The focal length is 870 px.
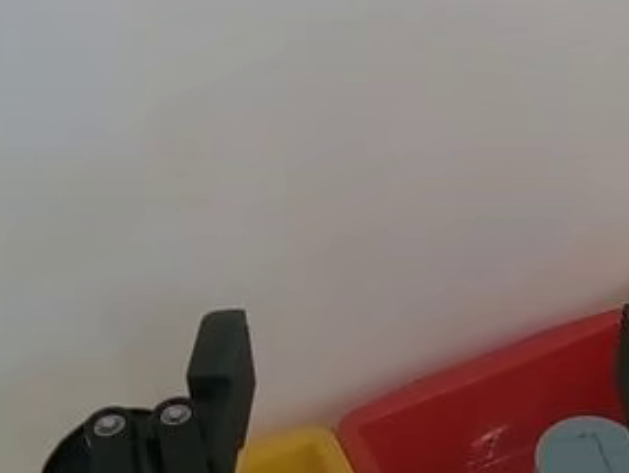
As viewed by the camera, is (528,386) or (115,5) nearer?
(115,5)

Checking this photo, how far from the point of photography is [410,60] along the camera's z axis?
36.5 cm

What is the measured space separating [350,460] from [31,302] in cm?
16.6

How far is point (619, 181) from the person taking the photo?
44.4 centimetres

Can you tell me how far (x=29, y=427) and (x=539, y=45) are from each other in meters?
0.280

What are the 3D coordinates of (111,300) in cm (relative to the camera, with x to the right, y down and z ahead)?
(-8.3, 2.7, 37.4)

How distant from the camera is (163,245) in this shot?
37.0cm

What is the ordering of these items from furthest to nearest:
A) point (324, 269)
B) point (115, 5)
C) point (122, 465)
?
point (324, 269)
point (115, 5)
point (122, 465)

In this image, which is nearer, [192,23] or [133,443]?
[133,443]

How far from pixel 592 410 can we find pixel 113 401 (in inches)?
10.42

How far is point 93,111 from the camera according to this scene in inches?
13.07

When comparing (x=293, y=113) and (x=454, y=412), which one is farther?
(x=454, y=412)

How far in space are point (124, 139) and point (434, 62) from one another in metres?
0.132

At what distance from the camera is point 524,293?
46.4 centimetres

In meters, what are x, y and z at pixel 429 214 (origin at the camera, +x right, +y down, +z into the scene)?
(0.056, -0.011, 0.413)

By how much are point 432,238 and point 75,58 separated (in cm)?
18.5

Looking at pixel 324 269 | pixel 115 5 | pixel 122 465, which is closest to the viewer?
pixel 122 465

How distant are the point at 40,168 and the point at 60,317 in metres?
0.068

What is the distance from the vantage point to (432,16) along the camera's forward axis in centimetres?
35.7

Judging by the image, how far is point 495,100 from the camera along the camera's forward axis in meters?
0.391

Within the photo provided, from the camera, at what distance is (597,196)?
446 mm

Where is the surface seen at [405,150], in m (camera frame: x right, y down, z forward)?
(0.042, -0.038, 0.388)

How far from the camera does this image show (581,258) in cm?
46.6
